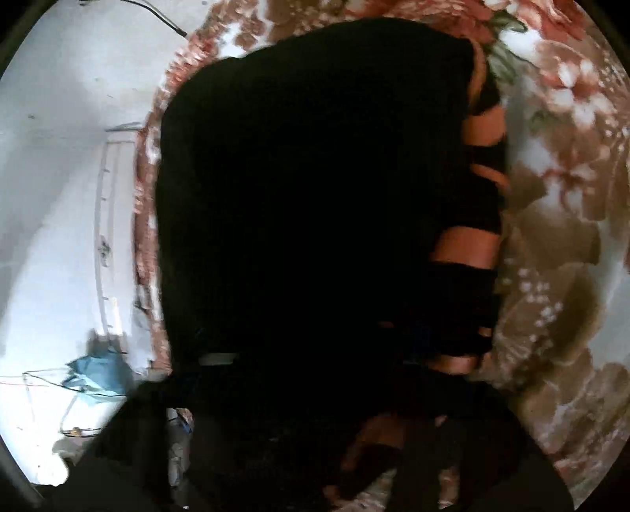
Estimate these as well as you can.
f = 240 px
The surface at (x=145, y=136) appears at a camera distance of 0.75 m.
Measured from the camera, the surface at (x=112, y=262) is 0.88 m away.
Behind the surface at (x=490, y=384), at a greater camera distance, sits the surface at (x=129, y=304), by 0.81 m.
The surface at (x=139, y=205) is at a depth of 0.83 m.
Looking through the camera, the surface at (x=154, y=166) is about 0.69 m away.
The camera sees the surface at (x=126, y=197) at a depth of 0.89 m.
